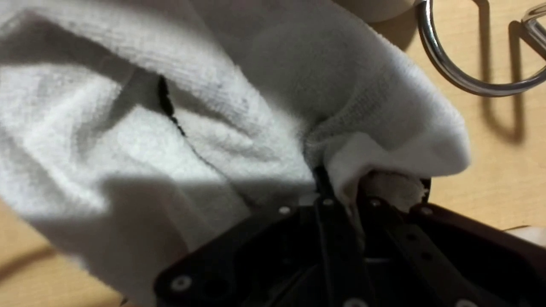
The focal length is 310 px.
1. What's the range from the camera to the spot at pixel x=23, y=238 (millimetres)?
about 247 mm
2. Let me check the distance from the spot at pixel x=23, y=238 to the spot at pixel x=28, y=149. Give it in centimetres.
about 16.4 cm
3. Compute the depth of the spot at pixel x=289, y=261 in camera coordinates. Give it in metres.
about 0.123 m
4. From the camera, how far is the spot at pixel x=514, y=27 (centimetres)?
about 25.2 cm
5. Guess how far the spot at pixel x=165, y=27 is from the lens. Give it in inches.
about 4.9 in
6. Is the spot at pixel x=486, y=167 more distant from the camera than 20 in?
no
